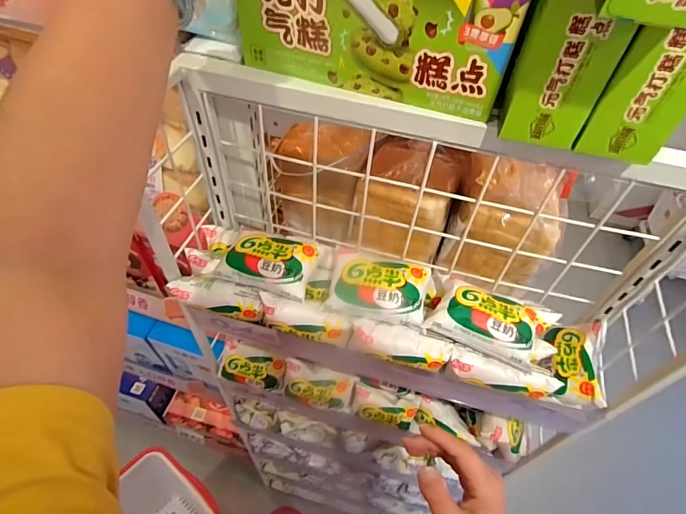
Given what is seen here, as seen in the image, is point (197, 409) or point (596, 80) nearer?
point (596, 80)

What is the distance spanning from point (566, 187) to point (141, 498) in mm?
1180

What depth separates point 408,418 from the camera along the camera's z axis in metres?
0.566

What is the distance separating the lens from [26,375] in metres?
0.188

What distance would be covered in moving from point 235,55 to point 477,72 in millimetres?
195

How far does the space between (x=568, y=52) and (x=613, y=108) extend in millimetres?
49

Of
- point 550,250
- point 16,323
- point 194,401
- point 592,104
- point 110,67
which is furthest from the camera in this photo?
point 194,401

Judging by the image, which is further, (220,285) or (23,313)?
(220,285)

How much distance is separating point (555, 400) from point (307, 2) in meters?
0.403

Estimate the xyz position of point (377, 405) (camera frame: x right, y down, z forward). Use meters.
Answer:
(0.047, 0.201, 0.563)

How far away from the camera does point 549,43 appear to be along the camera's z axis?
0.803ft

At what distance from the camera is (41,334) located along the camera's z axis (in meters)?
0.194

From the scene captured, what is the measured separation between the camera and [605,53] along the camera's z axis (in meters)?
0.238

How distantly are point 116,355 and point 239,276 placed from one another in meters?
0.178

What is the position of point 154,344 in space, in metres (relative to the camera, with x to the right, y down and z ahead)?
(-0.446, 0.206, 0.986)

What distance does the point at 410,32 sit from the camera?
0.278 meters

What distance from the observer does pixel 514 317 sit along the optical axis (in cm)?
37.7

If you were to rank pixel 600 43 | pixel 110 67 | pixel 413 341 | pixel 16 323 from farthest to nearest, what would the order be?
pixel 413 341 > pixel 600 43 > pixel 110 67 > pixel 16 323

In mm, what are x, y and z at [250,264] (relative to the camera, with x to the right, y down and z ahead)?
(-90, 8, 405)

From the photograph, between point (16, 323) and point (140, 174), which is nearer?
point (16, 323)

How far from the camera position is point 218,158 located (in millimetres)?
416

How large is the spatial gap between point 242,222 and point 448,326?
27.3 centimetres

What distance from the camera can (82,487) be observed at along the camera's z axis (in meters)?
0.180
